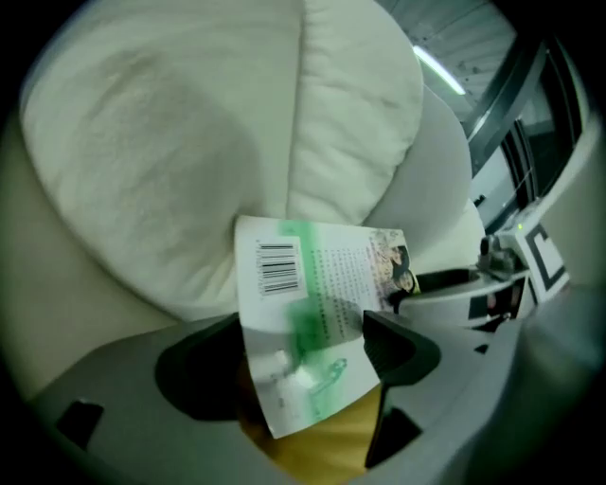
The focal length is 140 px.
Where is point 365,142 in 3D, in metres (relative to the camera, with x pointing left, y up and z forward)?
(-0.057, 0.090, 0.104)

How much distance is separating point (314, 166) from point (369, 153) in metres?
0.054

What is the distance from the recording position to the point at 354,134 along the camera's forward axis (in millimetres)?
98

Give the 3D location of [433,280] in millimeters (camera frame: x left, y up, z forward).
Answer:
(-180, -50, 151)

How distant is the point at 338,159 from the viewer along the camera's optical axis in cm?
10.8

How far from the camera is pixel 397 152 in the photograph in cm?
12.5

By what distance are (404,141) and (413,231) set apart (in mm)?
128

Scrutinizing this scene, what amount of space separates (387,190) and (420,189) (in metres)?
0.055

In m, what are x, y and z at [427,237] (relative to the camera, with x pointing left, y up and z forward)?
(-0.207, 0.012, 0.190)

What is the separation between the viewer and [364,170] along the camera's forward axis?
0.404 ft

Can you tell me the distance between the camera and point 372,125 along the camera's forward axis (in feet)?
0.319

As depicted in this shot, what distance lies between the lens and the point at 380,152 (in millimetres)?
114

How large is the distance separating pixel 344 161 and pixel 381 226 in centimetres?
11.7

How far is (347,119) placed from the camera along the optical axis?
0.090m

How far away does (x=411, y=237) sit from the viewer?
0.188m

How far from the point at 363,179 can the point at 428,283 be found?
16.5cm

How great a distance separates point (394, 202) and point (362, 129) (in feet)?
0.368

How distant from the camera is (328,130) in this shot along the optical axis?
93 mm
